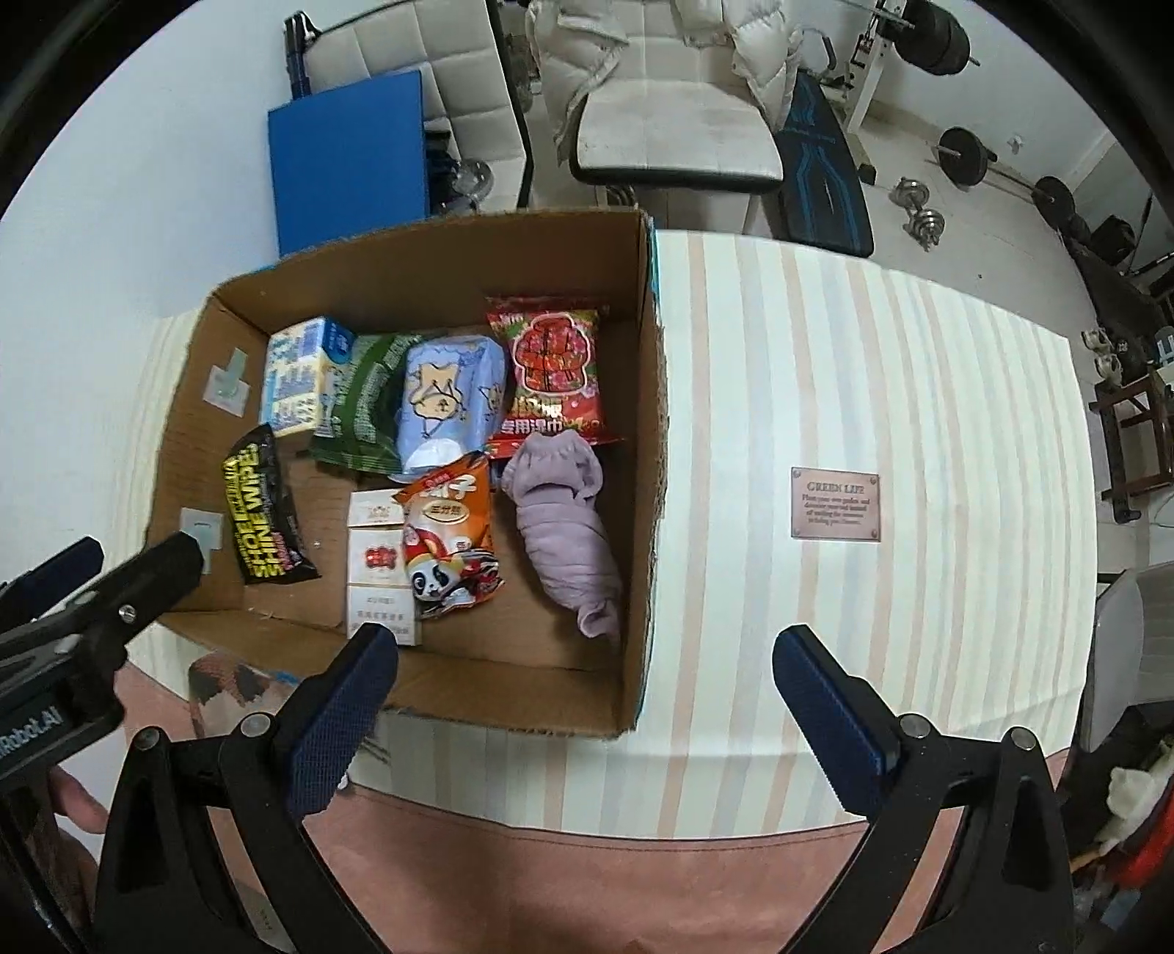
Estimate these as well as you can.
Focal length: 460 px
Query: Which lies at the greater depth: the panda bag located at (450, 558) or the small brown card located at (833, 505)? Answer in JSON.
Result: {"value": "small brown card"}
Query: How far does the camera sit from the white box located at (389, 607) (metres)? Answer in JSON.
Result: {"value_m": 0.268}
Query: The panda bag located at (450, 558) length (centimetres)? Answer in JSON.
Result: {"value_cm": 7.8}
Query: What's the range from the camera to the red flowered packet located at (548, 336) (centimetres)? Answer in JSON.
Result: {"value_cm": 26.4}
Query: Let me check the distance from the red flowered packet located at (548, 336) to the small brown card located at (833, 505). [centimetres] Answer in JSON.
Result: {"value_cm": 21.4}
